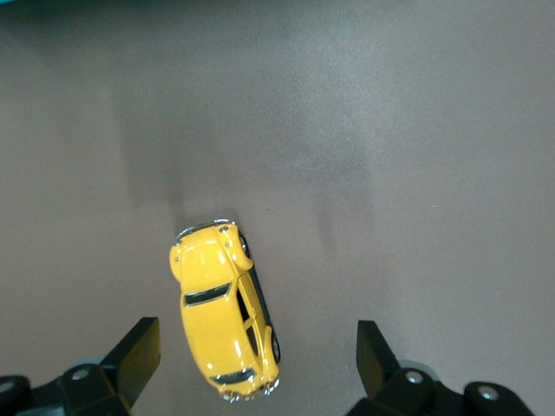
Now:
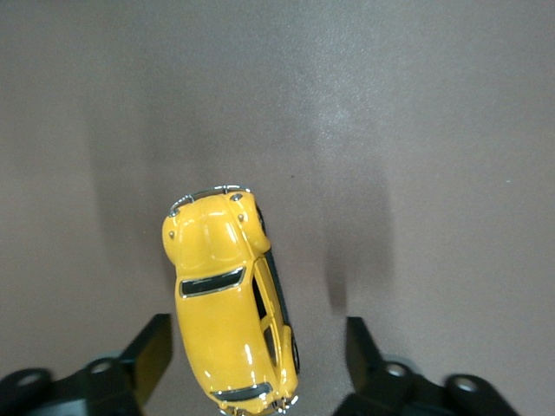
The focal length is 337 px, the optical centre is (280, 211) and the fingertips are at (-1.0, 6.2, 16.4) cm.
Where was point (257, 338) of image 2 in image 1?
[242, 335]
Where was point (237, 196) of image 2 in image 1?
[224, 228]
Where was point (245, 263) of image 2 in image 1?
[232, 278]
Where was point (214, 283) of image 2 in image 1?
[209, 295]
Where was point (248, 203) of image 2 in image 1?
[233, 233]
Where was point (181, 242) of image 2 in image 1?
[184, 264]
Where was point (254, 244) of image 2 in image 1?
[238, 264]
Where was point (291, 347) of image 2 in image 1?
[271, 342]
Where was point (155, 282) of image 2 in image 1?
[166, 294]
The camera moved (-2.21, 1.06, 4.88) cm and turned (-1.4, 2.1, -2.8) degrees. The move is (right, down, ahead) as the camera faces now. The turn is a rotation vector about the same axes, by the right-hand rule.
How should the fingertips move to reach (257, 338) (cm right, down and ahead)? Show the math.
In image 1: (242, 335)
Lens distortion: small
Corrected for the turn = (242, 335) rotated by (1.4, -2.1, 2.8) degrees = (224, 324)
Shift in x = 224 - 257 = -33 px
Pixels from centre = 224 - 280 = -56 px
Depth = (focal length * move right - pixels from centre * move ahead) / shift = (337 * (-2.21) - (-56) * 4.88) / (-33) = (-744.77 - (-273.28)) / (-33) = -471.49 / (-33) = 14.3 cm
Right of the camera = (x - centre x) * depth / focal length = (257 - 280) * 14.3 / 337 = -1.0 cm
Down from the camera = (y - centre y) * depth / focal length = (338 - 211) * 14.3 / 337 = 5.4 cm
From the fingertips = (right, down, depth) - fingertips = (-1.0, 5.4, 14.3) - (-1.0, 6.2, 16.4) = (0.0, -0.8, -2.1) cm
Between the fingers? maybe
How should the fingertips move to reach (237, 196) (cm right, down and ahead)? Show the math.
In image 1: (224, 228)
Lens distortion: small
Corrected for the turn = (224, 228) rotated by (1.4, -2.1, 2.8) degrees = (211, 217)
Shift in x = 211 - 237 = -26 px
Pixels from centre = 211 - 280 = -69 px
Depth = (focal length * move right - pixels from centre * move ahead) / shift = (337 * (-2.21) - (-69) * 4.88) / (-26) = (-744.77 - (-336.72)) / (-26) = -408.05 / (-26) = 15.7 cm
Right of the camera = (x - centre x) * depth / focal length = (237 - 280) * 15.7 / 337 = -2.0 cm
Down from the camera = (y - centre y) * depth / focal length = (196 - 211) * 15.7 / 337 = -0.7 cm
From the fingertips = (right, down, depth) - fingertips = (-2.0, -0.7, 15.7) - (-1.0, 6.2, 16.4) = (-1.0, -6.9, -0.7) cm
Between the fingers? no
